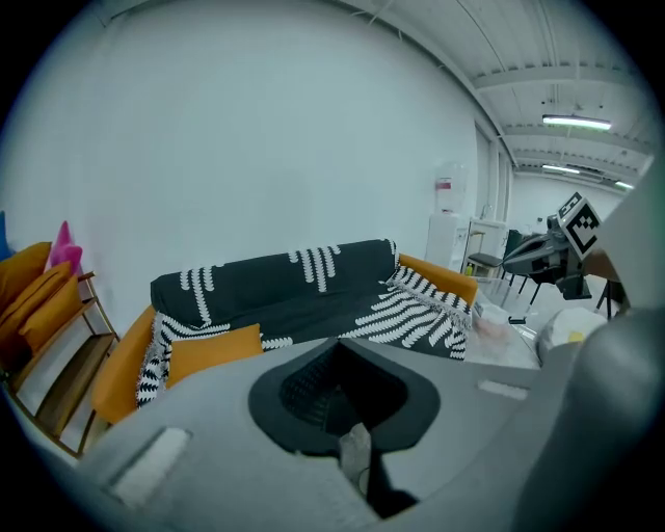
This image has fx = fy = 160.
**Which is farther from the spot the photo was taken from, the spot at pixel (423, 173) or the blanket @ (300, 295)?**
The spot at pixel (423, 173)

**Give me the range from the camera to the spot at pixel (458, 260). I need it in centimetres.**
Approximately 128.9 cm

**How far does the camera sit from the spot at pixel (464, 210) (centimetres)?**
Approximately 125.1 cm

**At what distance from the camera does the spot at pixel (271, 211) appear (centimetres)?**
Approximately 76.4 cm

**In the actual world, the blanket @ (300, 295) is how far from the spot at pixel (413, 294) (centimetres)?**
Approximately 64.1 cm

**How far is the spot at pixel (441, 142) from the spot at pixel (322, 278) (centimetres)?**
Approximately 172.7 cm

**Estimate how far from the lens the spot at pixel (441, 142) is. I need it in centimetres.**
Approximately 115.5 cm

**Quick one: depth of the spot at pixel (413, 294) (centimetres)?**
Approximately 84.7 cm

